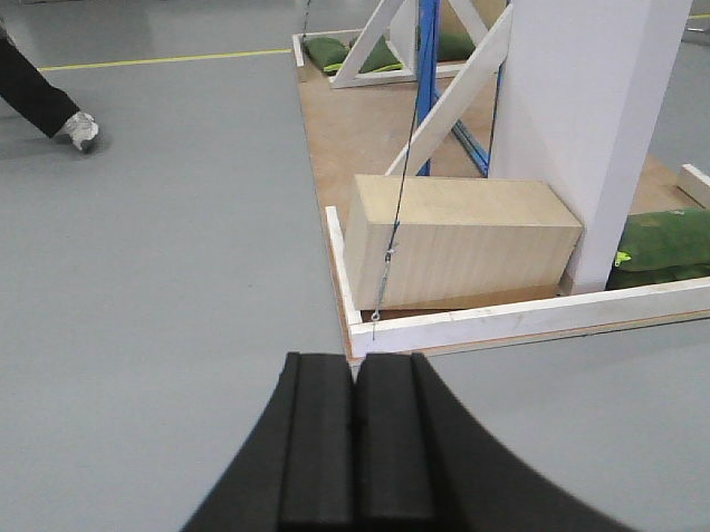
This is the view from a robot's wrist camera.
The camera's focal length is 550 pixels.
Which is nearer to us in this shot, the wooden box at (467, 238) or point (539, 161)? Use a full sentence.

Of the two, the wooden box at (467, 238) and point (539, 161), the one nearest the camera is the wooden box at (467, 238).

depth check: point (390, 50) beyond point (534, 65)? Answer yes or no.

yes

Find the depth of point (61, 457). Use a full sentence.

Seen from the camera, point (61, 457) lies at a depth of 1.1 meters.

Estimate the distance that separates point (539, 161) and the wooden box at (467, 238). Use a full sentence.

The distance of point (539, 161) from the wooden box at (467, 238) is about 0.4 meters.

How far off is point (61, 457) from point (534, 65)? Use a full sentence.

The straight-line distance between point (534, 65) and point (61, 457) is 1.4 meters.

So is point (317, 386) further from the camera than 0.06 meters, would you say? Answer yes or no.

yes

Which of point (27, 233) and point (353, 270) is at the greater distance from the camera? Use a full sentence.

Comparing point (27, 233) with point (353, 270), the object at greater depth is point (27, 233).

